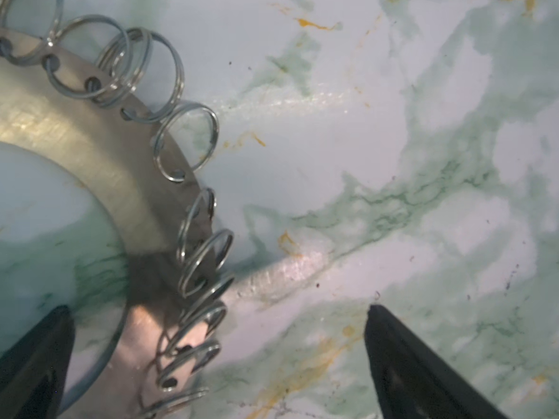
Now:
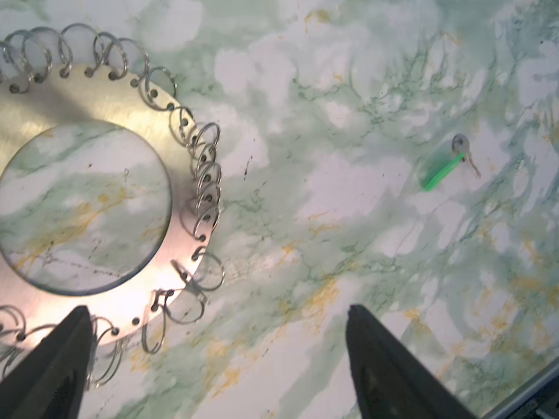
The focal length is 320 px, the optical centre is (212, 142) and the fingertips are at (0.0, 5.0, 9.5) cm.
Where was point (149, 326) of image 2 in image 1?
out of view
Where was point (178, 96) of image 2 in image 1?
[447, 191]
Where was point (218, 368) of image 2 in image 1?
out of view
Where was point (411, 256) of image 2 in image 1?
out of view
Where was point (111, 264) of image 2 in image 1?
[347, 411]
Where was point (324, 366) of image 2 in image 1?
out of view
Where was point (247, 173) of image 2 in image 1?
[510, 287]
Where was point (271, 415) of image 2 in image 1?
out of view
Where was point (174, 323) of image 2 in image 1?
out of view
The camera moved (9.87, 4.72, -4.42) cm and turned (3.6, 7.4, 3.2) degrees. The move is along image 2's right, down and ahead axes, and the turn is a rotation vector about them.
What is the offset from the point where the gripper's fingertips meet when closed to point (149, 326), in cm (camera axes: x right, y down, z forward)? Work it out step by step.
Match in image 1: out of view, so can't triangulate
Depth ≈ 18.5 cm
Right of the camera ≈ -3.7 cm
Down from the camera ≈ 10.0 cm
Offset = (right, down, depth) - fingertips = (-3.7, 10.0, 18.5) - (0.0, 5.0, 9.5) = (-3.7, 5.0, 9.0) cm
If I closed now, would that point be between the fingertips? no
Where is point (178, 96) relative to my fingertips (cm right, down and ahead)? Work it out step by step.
Match in image 1: (447, 191)
Lens distortion: small
Corrected for the turn = (447, 191) rotated by (-3.6, -7.4, -3.2) degrees = (393, 196)
Shift in x = 393 - 178 = 215 px
Pixels from centre = 393 - 212 = 181 px
Depth = (focal length · move right - pixels from centre · move ahead) / shift = (320 · 9.87 - 181 · (-4.42)) / 215 = (3158.4 - (-800.02)) / 215 = 3958.42 / 215 = 18.4 cm
Right of the camera ≈ -1.9 cm
Down from the camera ≈ -2.5 cm
Offset = (right, down, depth) - fingertips = (-1.9, -2.5, 18.4) - (0.0, 5.0, 9.5) = (-1.9, -7.5, 8.9) cm
If I closed now, would that point be between the fingertips? no
